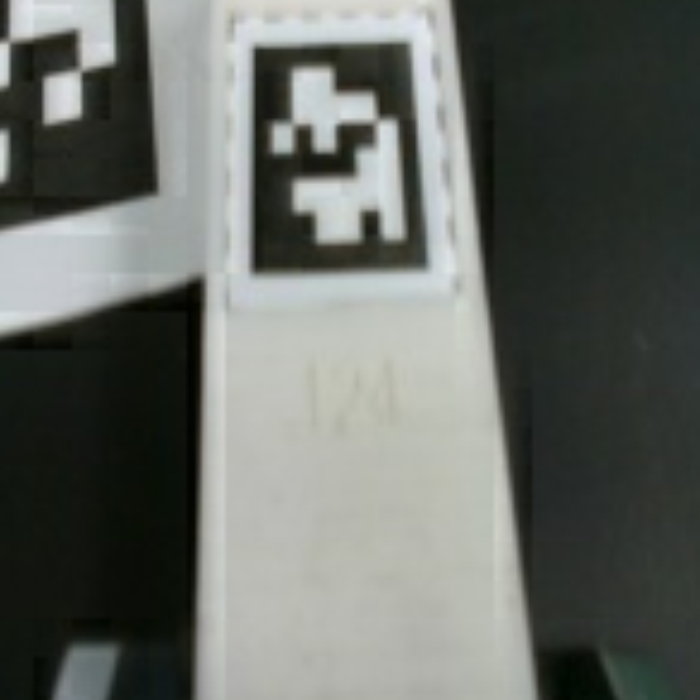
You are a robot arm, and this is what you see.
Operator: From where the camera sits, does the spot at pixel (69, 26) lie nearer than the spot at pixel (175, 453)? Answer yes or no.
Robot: No
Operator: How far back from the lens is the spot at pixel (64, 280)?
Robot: 11.9 cm
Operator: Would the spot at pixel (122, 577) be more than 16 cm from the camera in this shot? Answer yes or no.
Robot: No
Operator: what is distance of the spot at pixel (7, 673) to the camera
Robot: 9.9 cm
